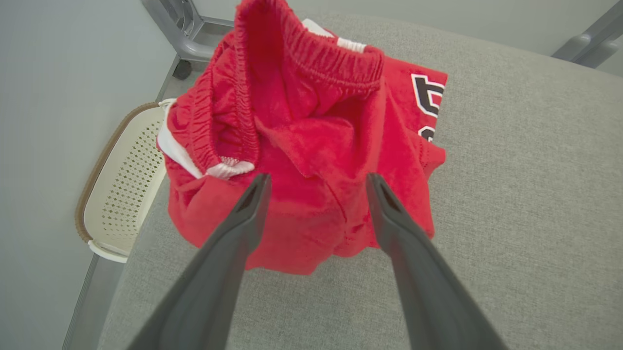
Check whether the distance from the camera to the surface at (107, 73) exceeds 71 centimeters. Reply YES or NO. NO
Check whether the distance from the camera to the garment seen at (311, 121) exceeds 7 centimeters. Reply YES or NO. YES
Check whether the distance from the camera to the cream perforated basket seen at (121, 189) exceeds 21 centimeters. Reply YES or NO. YES
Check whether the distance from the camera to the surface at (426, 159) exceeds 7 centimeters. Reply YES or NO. YES
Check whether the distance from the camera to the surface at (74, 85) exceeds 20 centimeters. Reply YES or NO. YES
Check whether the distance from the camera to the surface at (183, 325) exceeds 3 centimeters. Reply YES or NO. YES
